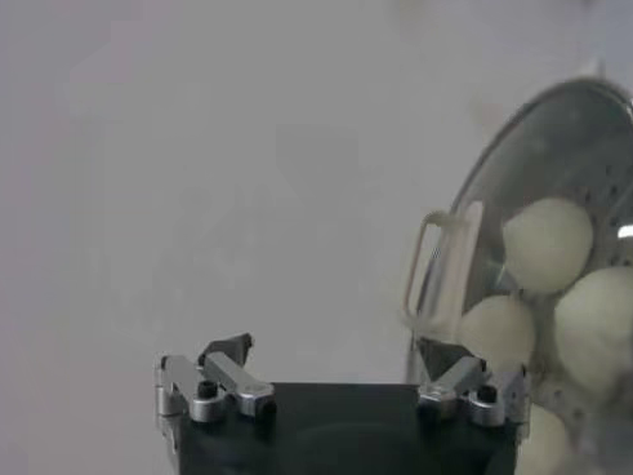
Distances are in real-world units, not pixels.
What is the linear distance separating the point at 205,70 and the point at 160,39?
0.082 meters

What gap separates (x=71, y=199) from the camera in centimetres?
58.7

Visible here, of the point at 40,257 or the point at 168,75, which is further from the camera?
the point at 168,75

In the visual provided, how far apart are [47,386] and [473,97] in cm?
76.4

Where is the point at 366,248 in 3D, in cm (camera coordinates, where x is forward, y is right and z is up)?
(63.5, 7.5, -1.6)

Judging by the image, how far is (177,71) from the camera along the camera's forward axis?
2.116 ft

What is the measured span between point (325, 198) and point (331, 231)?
0.052 m

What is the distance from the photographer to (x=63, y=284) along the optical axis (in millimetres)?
569

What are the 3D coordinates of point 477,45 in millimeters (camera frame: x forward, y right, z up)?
(726, 278, 329)

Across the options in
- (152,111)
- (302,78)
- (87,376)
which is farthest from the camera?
(302,78)

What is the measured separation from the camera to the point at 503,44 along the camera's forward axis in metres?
0.734

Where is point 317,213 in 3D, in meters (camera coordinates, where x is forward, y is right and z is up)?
(0.637, 0.002, 0.035)

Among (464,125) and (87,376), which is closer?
(87,376)

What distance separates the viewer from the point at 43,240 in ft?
1.886

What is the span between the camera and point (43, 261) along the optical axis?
571 mm

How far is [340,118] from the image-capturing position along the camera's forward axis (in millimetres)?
669

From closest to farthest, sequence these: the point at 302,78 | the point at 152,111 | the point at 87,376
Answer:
the point at 87,376
the point at 152,111
the point at 302,78

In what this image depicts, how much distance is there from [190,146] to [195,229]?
12.4 cm

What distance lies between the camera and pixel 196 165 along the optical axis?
62.3 cm

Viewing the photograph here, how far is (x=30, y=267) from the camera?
56.7 centimetres

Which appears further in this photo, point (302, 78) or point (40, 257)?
point (302, 78)

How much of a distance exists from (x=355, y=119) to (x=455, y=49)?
0.226 metres

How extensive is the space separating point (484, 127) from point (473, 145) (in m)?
0.039
